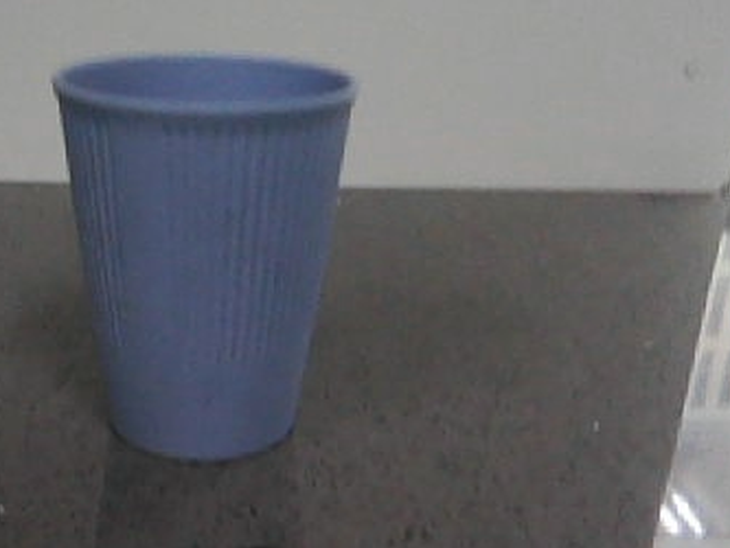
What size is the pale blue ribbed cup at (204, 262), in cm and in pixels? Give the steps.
Real span ≈ 11.3 cm
Opposite edges: (204, 55), (204, 459)
Span in the image = 459 - 55 = 404 px
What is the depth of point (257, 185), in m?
0.253
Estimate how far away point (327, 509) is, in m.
0.284
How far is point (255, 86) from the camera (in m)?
0.298
